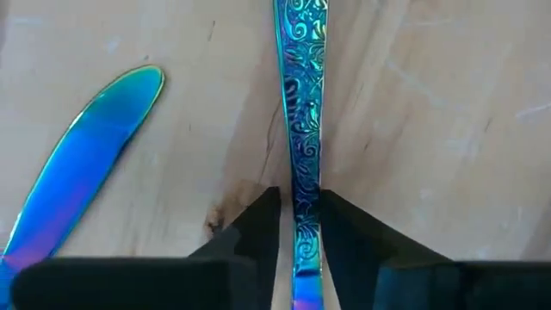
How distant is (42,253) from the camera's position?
10.2 cm

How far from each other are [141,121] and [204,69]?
29 mm

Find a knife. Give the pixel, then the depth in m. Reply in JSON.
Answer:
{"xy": [82, 159], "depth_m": 0.098}

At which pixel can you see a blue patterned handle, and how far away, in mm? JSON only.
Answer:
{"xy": [300, 129], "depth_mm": 97}

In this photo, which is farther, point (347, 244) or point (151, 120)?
point (151, 120)

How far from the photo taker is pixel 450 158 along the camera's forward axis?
10.9 cm

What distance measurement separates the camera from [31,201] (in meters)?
0.098

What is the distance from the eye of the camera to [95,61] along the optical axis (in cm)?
9.4

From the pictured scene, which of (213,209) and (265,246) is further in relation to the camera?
(213,209)

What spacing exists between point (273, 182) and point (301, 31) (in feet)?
0.177

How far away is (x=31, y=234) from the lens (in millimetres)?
100

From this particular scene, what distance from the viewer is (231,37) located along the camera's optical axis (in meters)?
0.096

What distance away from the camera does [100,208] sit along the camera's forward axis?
102 mm

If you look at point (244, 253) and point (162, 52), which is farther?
point (162, 52)

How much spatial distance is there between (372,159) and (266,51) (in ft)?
0.185

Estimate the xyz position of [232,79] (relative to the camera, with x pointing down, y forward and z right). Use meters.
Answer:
(-0.026, 0.099, -0.015)

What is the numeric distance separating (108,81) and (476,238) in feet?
0.511

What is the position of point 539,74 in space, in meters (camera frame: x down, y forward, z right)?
(-0.031, 0.106, 0.102)

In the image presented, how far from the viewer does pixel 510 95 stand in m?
0.107
